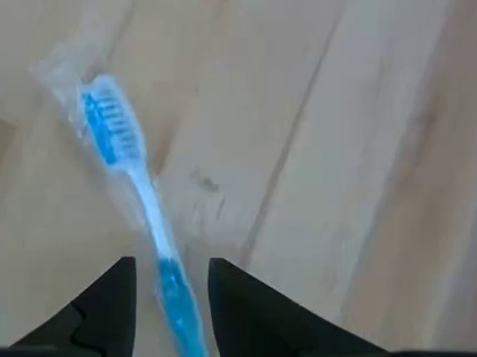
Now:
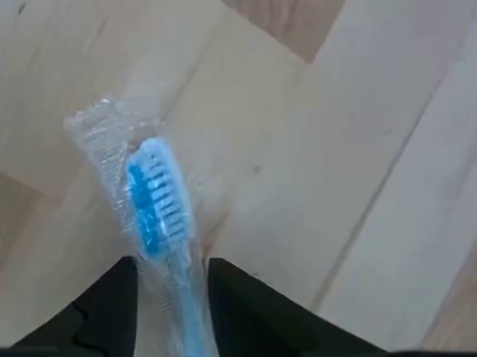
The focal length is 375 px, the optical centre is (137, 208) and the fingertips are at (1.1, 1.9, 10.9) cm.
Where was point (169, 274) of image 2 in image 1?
[130, 182]
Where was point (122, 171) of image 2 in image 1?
[80, 100]
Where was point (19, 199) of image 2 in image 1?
out of view
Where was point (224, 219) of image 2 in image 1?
[171, 134]
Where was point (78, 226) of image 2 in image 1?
[49, 148]
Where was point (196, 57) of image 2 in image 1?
[129, 7]
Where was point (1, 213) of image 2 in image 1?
out of view
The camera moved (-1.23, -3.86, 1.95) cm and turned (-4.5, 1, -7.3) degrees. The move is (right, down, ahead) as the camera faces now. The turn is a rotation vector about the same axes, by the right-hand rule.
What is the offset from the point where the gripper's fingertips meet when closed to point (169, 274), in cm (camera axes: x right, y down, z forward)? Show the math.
Same point in image 1: (130, 182)
Lens distortion: small
With the camera's turn undone = (130, 182) rotated by (4.5, -1, 7.3) degrees = (129, 151)
Parallax in y = 151 − 274 = -123 px
Pixels from centre = 151 − 208 = -57 px
Depth = (focal length × move down − pixels from centre × move ahead) / parallax = (375 × (-3.86) − (-57) × 1.95) / (-123) = (-1447.5 − (-111.15)) / (-123) = -1336.35 / (-123) = 10.9 cm
Right of the camera = (x − centre x) × depth / focal length = (169 − 137) × 10.9 / 375 = 0.9 cm
Down from the camera = (y − centre y) × depth / focal length = (274 − 208) × 10.9 / 375 = 1.9 cm
Offset = (right, down, depth) − fingertips = (0.9, 1.9, 10.9) − (1.1, 1.9, 10.9) = (-0.2, 0.0, 0.0) cm
Would closing now pinch that exact spot? yes
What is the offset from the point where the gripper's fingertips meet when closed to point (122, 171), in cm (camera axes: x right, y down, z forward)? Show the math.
Same point in image 1: (80, 100)
Lens distortion: small
With the camera's turn undone = (80, 100) rotated by (4.5, -1, 7.3) degrees = (88, 60)
Parallax in y = 60 − 171 = -111 px
Pixels from centre = 60 − 208 = -148 px
Depth = (focal length × move down − pixels from centre × move ahead) / parallax = (375 × (-3.86) − (-148) × 1.95) / (-111) = (-1447.5 − (-288.6)) / (-111) = -1158.9 / (-111) = 10.4 cm
Right of the camera = (x − centre x) × depth / focal length = (122 − 137) × 10.4 / 375 = -0.4 cm
Down from the camera = (y − centre y) × depth / focal length = (171 − 208) × 10.4 / 375 = -1.0 cm
Offset = (right, down, depth) − fingertips = (-0.4, -1.0, 10.4) − (1.1, 1.9, 10.9) = (-1.5, -2.9, -0.5) cm
Would closing now pinch that exact spot? no
